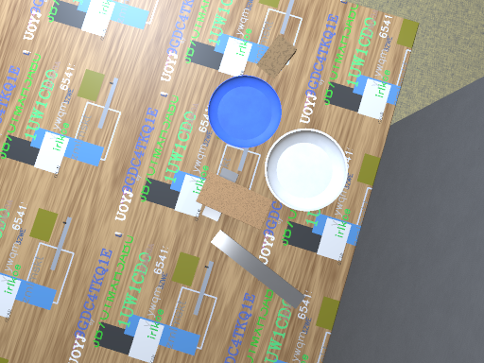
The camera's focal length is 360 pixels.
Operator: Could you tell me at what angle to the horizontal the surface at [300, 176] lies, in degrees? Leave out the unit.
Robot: 0
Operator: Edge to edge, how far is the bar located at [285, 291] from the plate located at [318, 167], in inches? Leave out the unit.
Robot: 4.7
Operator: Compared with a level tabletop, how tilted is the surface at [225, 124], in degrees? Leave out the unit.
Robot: 2
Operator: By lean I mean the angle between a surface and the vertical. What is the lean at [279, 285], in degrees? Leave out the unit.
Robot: 89
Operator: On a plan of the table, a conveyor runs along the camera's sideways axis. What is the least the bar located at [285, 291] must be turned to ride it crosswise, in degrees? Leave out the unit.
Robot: 53
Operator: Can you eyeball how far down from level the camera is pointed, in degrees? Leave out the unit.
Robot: 87
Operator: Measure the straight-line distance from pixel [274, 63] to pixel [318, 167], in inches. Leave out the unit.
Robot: 9.3
